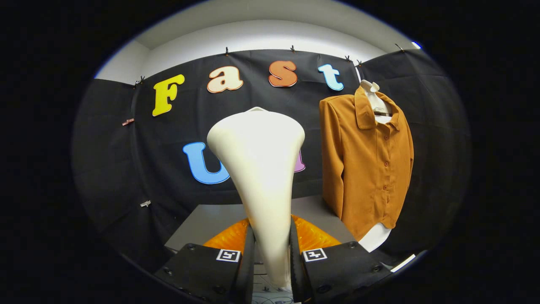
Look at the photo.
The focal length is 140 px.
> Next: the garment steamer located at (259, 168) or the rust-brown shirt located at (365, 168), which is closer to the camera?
garment steamer
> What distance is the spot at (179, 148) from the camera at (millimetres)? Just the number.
723
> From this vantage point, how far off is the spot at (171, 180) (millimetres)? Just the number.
737
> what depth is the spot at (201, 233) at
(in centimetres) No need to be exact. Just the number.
32
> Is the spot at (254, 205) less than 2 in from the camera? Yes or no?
No
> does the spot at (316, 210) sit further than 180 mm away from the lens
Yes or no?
Yes
